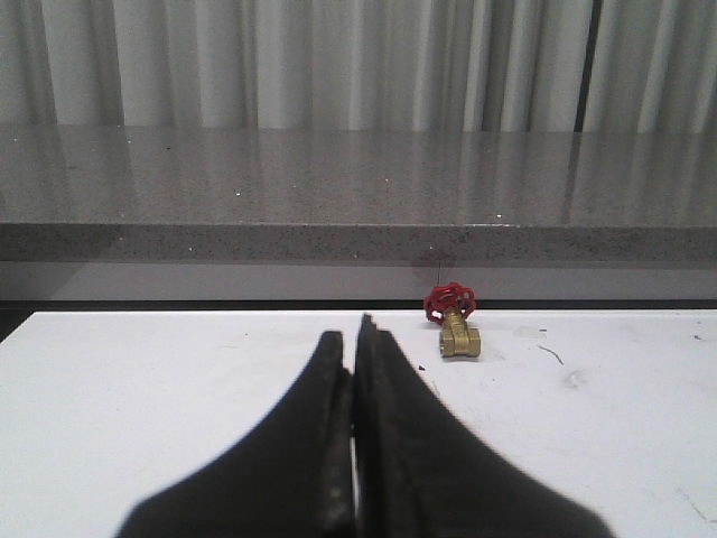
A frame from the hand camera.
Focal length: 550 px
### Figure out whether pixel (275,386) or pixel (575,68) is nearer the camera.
Pixel (275,386).

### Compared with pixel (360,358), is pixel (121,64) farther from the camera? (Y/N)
Y.

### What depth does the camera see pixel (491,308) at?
597 millimeters.

